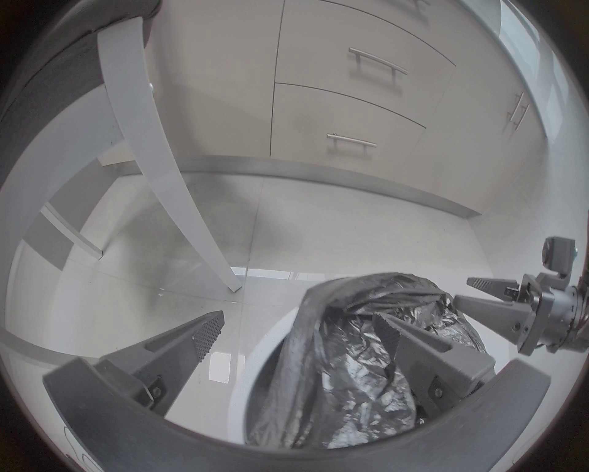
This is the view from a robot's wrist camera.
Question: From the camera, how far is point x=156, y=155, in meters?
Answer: Approximately 0.076 m

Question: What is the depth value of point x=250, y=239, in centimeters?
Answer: Approximately 43.3 cm

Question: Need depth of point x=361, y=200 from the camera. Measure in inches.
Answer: Approximately 23.6 in

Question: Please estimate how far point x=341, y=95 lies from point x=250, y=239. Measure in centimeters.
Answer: Approximately 45.2 cm

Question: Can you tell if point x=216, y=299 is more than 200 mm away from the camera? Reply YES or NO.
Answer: YES

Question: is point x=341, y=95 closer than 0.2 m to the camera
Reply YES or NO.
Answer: NO

